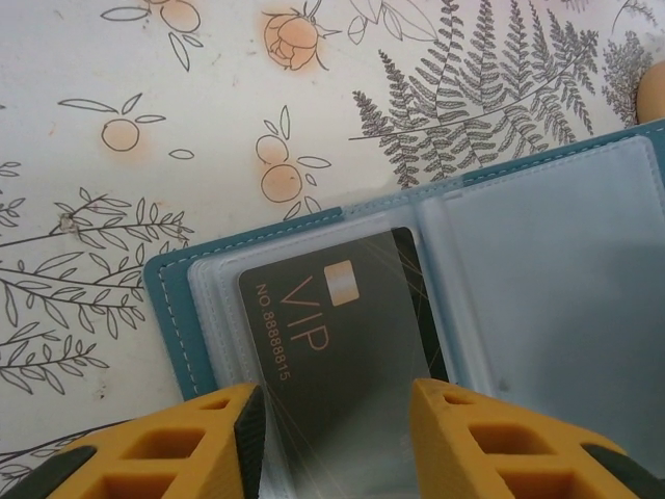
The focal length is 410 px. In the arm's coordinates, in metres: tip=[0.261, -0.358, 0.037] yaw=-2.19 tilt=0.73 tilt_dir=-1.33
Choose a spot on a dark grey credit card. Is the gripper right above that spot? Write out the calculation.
Dark grey credit card: pixel (333, 333)
Spot straight below the gripper: (309, 389)
Offset right in the image ≈ 0.007 m
Offset up in the image ≈ 0.015 m
Image right, in the arm's axes = (cos(yaw), sin(yaw)) = (cos(-2.19), sin(-2.19)) = (-0.580, -0.814)
Image up, in the arm's axes = (-sin(yaw), cos(yaw)) = (0.814, -0.580)
Move = offset right · image right + offset up · image up = 0.007 · (-0.580, -0.814) + 0.015 · (0.814, -0.580) = (0.008, -0.014) m
Target = tip + move = (0.261, -0.358) + (0.008, -0.014) = (0.269, -0.372) m
Length of the move = √(0.008² + (-0.014)²) = 0.016 m
Lined up (within 0.02 m)? 0.016 < 0.02, so yes
